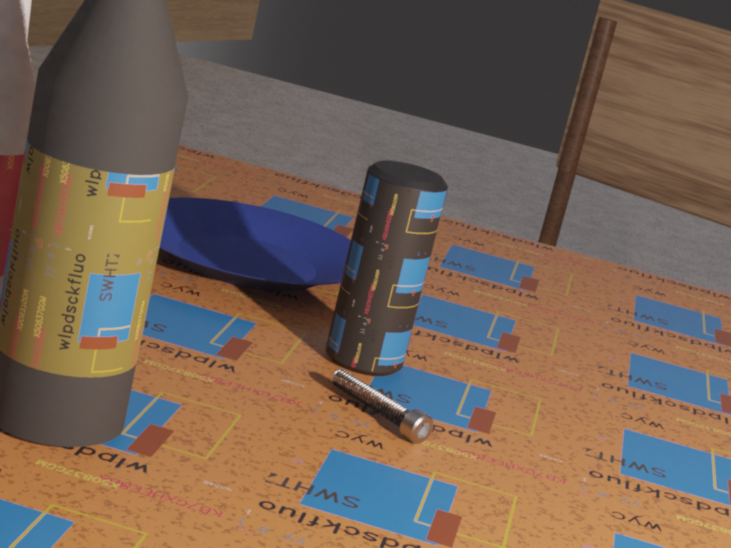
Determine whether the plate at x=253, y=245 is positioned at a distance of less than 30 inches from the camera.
no
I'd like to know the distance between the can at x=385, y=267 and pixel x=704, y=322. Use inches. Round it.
It's about 17 inches.
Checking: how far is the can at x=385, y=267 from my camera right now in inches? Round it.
38 inches or so.
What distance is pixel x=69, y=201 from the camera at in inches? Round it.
It's roughly 29 inches from the lens.
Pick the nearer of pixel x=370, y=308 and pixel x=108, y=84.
Pixel x=108, y=84 is in front.
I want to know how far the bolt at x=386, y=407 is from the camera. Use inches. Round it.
The depth is 36 inches.
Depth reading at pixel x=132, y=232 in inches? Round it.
Approximately 30 inches.
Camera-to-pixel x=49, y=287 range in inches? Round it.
Depth: 30 inches.
